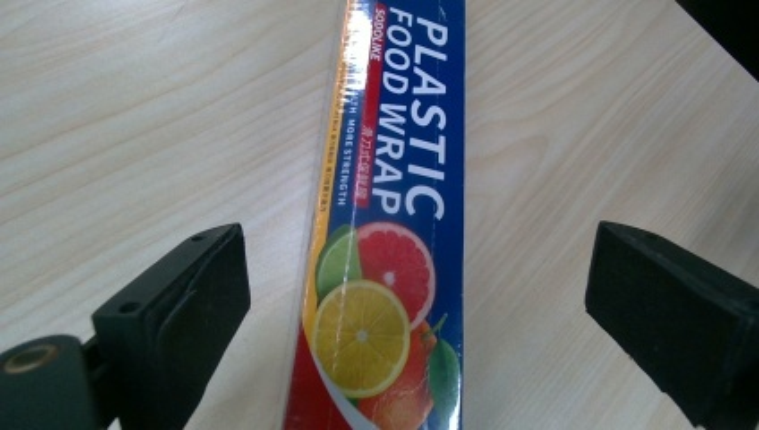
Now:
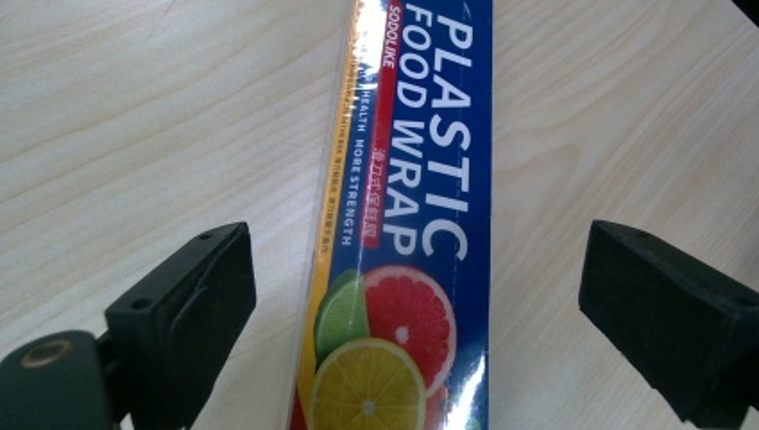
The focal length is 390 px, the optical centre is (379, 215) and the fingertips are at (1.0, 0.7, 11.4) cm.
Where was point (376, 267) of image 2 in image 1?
[367, 223]
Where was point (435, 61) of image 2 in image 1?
[415, 56]
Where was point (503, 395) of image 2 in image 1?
[482, 353]
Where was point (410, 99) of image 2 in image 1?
[394, 86]
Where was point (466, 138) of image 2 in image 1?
[442, 120]
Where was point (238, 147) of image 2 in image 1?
[242, 135]
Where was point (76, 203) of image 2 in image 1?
[98, 183]
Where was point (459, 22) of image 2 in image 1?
[435, 23]
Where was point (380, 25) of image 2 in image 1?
[368, 25]
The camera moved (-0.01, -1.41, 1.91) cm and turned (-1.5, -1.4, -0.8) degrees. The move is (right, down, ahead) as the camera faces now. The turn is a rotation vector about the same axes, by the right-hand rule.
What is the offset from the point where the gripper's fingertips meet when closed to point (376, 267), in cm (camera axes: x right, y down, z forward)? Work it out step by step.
Match in image 1: (367, 223)
Lens distortion: small
With the camera's turn undone = (367, 223) rotated by (1.5, 1.4, 0.8) degrees = (376, 213)
Parallax in y = 213 − 267 = -54 px
Pixels from centre = 213 − 215 = -2 px
Depth = (focal length × move down − pixels from centre × move ahead) ÷ parallax = (390 × (-1.41) − (-2) × 1.91) ÷ (-54) = (-549.9 − (-3.82)) ÷ (-54) = -546.08 ÷ (-54) = 10.1 cm
Right of the camera = (x − centre x) × depth ÷ focal length = (376 − 379) × 10.1 ÷ 390 = -0.1 cm
Down from the camera = (y − centre y) × depth ÷ focal length = (267 − 215) × 10.1 ÷ 390 = 1.3 cm
From the fingertips = (right, down, depth) − fingertips = (-0.1, 1.3, 10.1) − (1.0, 0.7, 11.4) = (-1.1, 0.6, -1.3) cm
Is that point where the fingertips would close? yes
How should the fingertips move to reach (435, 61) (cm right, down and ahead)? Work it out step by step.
Match in image 1: (415, 56)
Lens distortion: small
With the camera's turn undone = (415, 56) rotated by (1.5, 1.4, 0.8) degrees = (427, 44)
Parallax in y = 44 − 61 = -17 px
Pixels from centre = 44 − 215 = -171 px
Depth = (focal length × move down − pixels from centre × move ahead) ÷ parallax = (390 × (-1.41) − (-171) × 1.91) ÷ (-17) = (-549.9 − (-326.61)) ÷ (-17) = -223.29 ÷ (-17) = 13.1 cm
Right of the camera = (x − centre x) × depth ÷ focal length = (435 − 379) × 13.1 ÷ 390 = 1.9 cm
Down from the camera = (y − centre y) × depth ÷ focal length = (61 − 215) × 13.1 ÷ 390 = -5.2 cm
From the fingertips = (right, down, depth) − fingertips = (1.9, -5.2, 13.1) − (1.0, 0.7, 11.4) = (0.9, -5.9, 1.7) cm
Is that point where the fingertips would close? no
